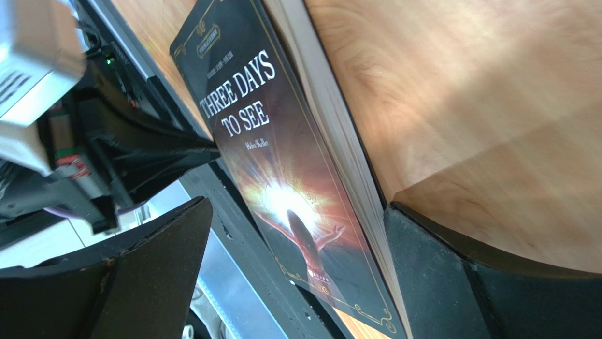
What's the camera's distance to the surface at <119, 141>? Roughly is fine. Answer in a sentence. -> I'd estimate 167 mm.
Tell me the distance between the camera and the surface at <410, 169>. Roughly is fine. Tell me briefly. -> 134 mm or so.
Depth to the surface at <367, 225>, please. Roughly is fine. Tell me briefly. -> 154 mm, roughly.
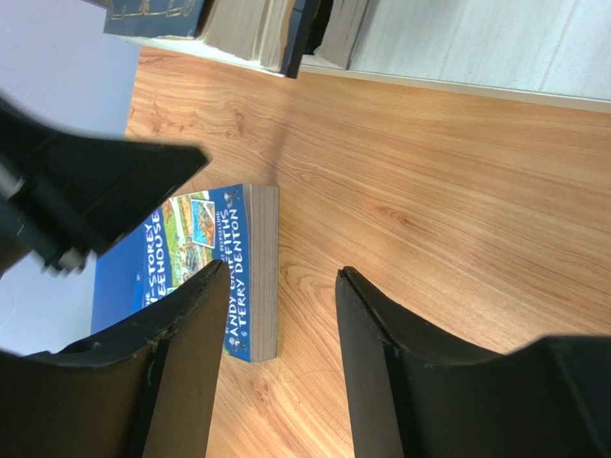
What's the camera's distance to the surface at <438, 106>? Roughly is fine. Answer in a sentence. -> I'd estimate 222 mm.
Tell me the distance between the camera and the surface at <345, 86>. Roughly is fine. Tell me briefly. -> 271 mm or so.
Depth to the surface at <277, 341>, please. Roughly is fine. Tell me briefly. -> 307 mm, roughly.
